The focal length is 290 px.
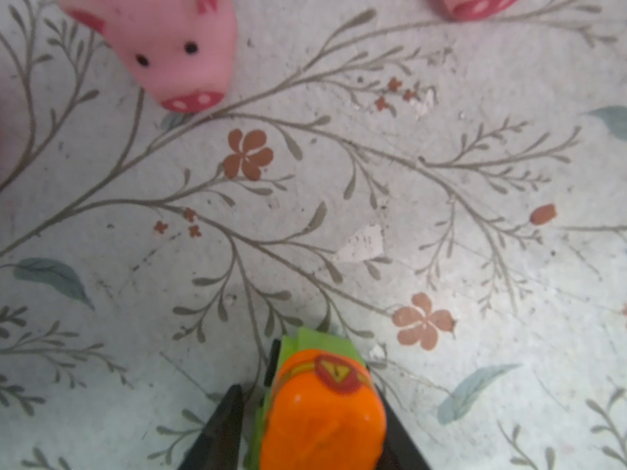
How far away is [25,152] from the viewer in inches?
3.38

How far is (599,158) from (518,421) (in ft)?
0.271

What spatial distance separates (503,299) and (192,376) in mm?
103

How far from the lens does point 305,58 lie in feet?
0.282

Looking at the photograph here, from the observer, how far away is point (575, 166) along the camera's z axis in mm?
92

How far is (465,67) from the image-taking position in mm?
88

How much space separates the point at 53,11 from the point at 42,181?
4.6cm

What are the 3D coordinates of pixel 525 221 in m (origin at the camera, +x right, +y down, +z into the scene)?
(0.066, -0.004, 0.094)

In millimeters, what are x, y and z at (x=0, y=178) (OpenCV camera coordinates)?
(-96, -16, 86)

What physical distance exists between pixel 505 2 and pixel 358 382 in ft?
0.319

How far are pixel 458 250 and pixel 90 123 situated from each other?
0.118 m

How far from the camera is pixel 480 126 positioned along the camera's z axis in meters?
0.090

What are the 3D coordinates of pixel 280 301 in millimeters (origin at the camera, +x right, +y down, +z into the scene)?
(-11, 20, 94)

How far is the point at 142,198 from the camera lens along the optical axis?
89 mm

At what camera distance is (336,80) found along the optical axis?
0.285 ft

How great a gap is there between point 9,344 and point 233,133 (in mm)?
98

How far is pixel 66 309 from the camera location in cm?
9.2

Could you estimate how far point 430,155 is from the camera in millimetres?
90
